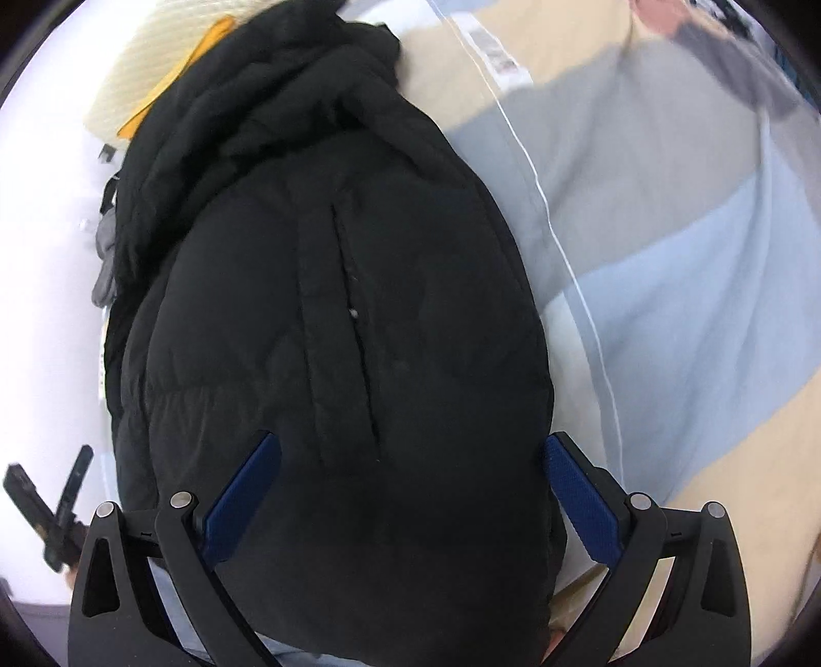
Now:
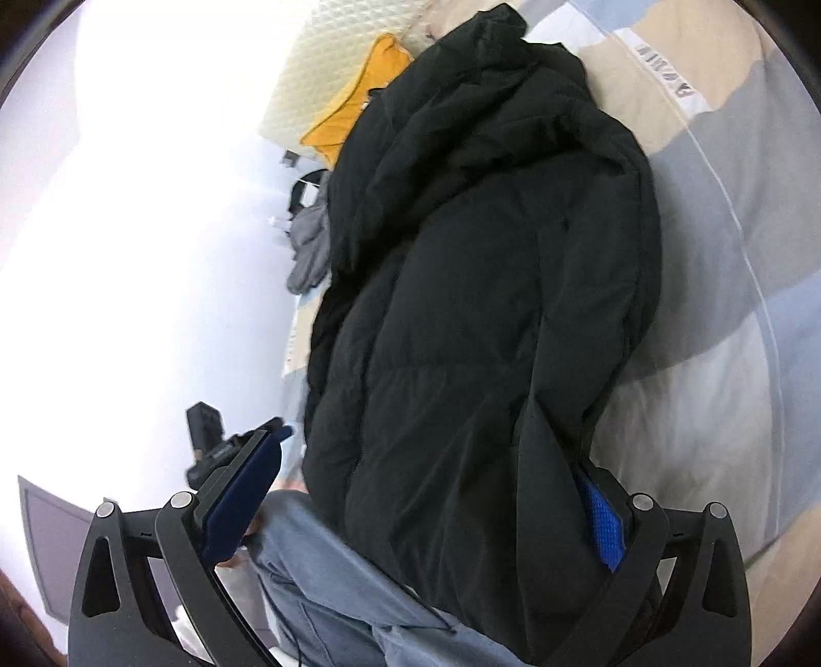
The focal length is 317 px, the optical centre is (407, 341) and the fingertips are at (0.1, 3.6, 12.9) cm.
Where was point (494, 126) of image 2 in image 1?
[271, 108]
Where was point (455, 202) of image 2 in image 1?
[224, 196]
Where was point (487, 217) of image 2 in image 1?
[249, 210]
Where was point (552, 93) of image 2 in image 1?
[341, 70]
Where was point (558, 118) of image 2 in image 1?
[339, 97]
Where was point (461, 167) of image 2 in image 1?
[230, 156]
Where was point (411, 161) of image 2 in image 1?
[182, 152]
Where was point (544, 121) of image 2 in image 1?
[324, 100]
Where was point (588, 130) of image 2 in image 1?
[373, 107]
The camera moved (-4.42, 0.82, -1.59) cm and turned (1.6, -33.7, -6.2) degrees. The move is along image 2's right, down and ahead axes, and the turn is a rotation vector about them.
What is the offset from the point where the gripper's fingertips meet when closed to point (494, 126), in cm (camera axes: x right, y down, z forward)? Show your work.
In image 1: (271, 108)
Lens distortion: too large to triangulate
Depth ≈ 21.9 cm
Right of the camera ≈ 7.5 cm
Down from the camera ≈ -18.6 cm
Offset = (right, down, depth) − fingertips = (7.5, -18.6, 21.9) − (0.1, 3.6, 12.9) = (7.4, -22.2, 9.0) cm
Would the fingertips close on that exact spot? no
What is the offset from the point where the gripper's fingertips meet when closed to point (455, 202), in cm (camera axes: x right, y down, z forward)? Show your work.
In image 1: (224, 196)
Lens distortion: too large to triangulate
Depth ≈ 29.3 cm
Right of the camera ≈ 4.8 cm
Down from the camera ≈ -13.9 cm
Offset = (right, down, depth) − fingertips = (4.8, -13.9, 29.3) − (0.1, 3.6, 12.9) = (4.7, -17.5, 16.4) cm
Would the fingertips close on that exact spot? no
